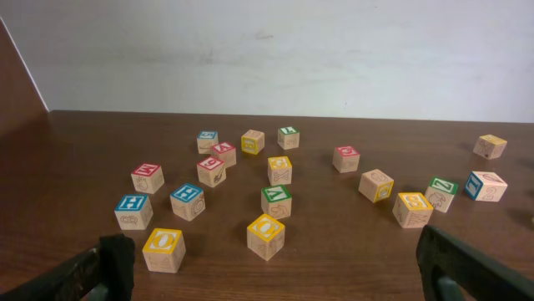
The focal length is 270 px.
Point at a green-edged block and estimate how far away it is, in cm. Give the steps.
Location: (277, 193)
Edge pixels: (264, 195), (288, 191)
Span in the image = sqrt((288 - 264)^2 + (195 - 191)^2) = 24 px
Real span: about 3.1 cm
Distance = focal length * real span / span in the image = 270 * 3.1 / 24 = 34.9 cm
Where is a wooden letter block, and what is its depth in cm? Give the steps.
Location: (134, 212)
Edge pixels: (133, 195), (133, 229)
Span in the image = 229 - 195 = 34 px
Real span: about 4.1 cm
Distance = focal length * real span / span in the image = 270 * 4.1 / 34 = 32.6 cm
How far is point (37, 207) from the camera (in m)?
0.362
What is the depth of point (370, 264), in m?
0.289
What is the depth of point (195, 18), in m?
0.549
